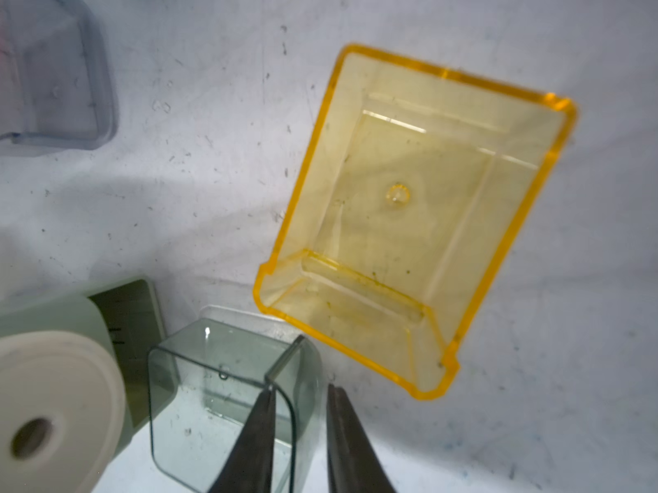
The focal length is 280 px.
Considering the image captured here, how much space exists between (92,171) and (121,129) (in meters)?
0.03

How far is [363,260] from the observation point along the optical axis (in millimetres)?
95

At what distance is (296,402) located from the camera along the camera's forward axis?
0.294 ft

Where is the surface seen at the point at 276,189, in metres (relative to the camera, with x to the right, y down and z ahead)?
(-0.019, -0.019, 0.097)

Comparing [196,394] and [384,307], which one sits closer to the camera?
[384,307]

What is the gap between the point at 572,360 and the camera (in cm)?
8.6

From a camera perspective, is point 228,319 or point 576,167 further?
point 228,319

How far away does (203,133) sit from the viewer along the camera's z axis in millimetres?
100

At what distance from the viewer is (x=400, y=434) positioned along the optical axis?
103 millimetres

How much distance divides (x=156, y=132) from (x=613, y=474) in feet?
0.60

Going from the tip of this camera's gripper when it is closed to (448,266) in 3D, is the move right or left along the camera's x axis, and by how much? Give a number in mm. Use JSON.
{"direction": "right", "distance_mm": 45}

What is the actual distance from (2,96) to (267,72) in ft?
0.48

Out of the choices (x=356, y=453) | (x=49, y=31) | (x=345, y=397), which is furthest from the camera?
(x=49, y=31)

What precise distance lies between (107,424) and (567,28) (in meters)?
0.16

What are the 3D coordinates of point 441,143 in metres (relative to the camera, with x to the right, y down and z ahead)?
(0.032, -0.028, 0.084)

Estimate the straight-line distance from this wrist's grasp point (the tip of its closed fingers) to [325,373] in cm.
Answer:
1.4

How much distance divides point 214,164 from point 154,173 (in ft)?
0.10

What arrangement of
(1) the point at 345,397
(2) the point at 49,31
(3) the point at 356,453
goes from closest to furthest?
(3) the point at 356,453 → (1) the point at 345,397 → (2) the point at 49,31

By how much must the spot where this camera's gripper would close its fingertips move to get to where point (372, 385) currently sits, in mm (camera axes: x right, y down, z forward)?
(24, -4, 7)

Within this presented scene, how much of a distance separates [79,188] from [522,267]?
0.18 metres

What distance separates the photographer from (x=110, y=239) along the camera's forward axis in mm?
119

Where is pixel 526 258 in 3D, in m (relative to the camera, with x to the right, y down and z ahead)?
(0.055, 0.003, 0.084)

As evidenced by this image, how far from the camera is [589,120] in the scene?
76 mm

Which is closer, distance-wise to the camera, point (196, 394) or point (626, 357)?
point (626, 357)

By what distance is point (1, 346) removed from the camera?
5.9cm

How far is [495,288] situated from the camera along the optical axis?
0.09 metres

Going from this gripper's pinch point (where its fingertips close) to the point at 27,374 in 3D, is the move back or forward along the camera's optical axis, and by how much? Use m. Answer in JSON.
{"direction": "back", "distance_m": 0.033}
